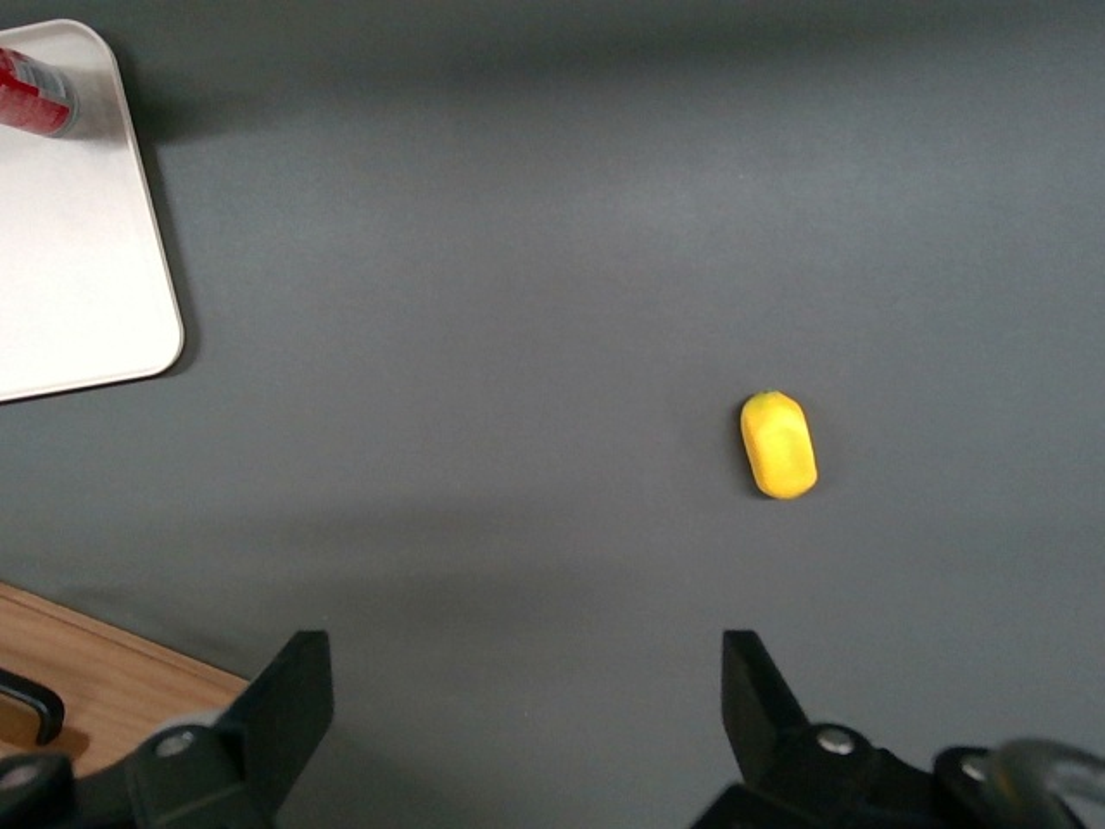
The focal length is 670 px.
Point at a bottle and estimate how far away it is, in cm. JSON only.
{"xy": [37, 94], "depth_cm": 45.9}
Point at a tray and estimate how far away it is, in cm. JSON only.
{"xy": [90, 318], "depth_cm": 52.2}
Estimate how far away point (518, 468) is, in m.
0.528
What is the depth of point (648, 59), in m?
0.476
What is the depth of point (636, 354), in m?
0.510
